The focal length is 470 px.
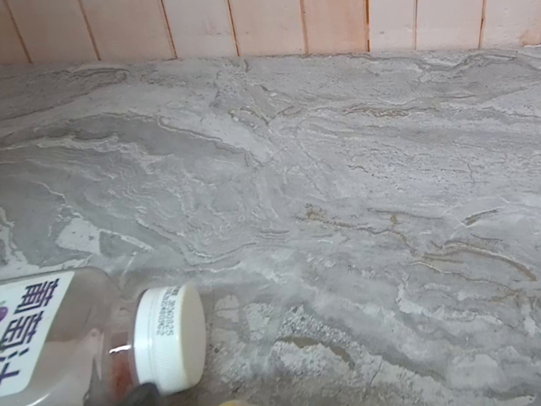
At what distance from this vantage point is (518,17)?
0.425 metres

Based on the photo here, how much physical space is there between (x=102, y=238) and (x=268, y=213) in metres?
0.094

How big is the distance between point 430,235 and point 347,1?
28.1 centimetres

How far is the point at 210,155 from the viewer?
35.8 centimetres

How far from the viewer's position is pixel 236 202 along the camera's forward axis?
1.040 feet

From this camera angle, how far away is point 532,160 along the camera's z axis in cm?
29.1

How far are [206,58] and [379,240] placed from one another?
0.914ft

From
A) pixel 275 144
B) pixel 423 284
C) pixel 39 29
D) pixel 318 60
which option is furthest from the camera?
pixel 39 29

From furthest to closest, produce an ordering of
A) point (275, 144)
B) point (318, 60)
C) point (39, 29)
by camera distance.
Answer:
point (39, 29) → point (318, 60) → point (275, 144)

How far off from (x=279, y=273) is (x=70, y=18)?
14.92 inches

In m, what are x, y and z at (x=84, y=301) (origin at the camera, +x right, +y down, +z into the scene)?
(-0.070, 0.035, 0.224)

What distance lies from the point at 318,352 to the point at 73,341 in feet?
0.318

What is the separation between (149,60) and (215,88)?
0.095 metres

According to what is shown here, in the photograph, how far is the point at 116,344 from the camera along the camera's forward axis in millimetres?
210

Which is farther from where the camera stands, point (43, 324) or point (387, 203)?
point (387, 203)

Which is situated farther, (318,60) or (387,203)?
(318,60)

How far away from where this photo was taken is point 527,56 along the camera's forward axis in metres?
0.390

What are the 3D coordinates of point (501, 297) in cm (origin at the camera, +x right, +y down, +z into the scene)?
(11.8, 4.6, 22.8)

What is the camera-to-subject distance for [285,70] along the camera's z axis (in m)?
0.432

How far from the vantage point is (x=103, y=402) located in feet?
0.699

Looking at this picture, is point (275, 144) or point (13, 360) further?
point (275, 144)

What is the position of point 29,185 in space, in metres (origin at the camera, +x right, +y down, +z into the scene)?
(-0.150, -0.015, 0.366)

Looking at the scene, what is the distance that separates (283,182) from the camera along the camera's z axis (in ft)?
1.056
